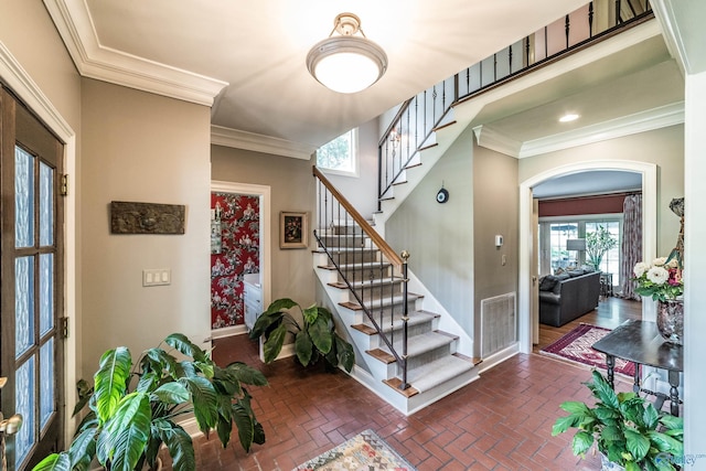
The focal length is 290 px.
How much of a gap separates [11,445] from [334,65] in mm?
2013

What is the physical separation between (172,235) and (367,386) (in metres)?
2.16

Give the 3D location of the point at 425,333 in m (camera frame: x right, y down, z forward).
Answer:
(0.82, 1.11, 3.27)

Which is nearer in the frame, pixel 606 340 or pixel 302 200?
pixel 606 340

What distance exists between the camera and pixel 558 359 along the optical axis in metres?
3.45

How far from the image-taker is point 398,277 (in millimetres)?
3848

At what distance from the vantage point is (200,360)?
1656 millimetres

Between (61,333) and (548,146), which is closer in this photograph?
(61,333)

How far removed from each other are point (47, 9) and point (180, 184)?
1.03 meters

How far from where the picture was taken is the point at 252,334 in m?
3.10

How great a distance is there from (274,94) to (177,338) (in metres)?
1.89

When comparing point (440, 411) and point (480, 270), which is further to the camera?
point (480, 270)

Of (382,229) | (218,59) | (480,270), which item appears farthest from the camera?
(382,229)

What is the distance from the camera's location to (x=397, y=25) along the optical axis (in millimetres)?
1609

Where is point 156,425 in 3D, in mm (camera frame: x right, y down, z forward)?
(-933, 899, 1371)

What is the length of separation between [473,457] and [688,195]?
190 cm

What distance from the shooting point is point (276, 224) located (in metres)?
3.45

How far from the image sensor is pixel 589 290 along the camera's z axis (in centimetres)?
561

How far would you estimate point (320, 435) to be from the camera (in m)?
2.12

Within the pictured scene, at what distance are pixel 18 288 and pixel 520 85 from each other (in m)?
3.21

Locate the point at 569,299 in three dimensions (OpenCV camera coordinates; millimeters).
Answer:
(3690, 1089, 4926)

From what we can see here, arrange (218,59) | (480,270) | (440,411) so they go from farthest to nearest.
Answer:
(480,270) → (440,411) → (218,59)

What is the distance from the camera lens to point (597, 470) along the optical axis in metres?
1.79
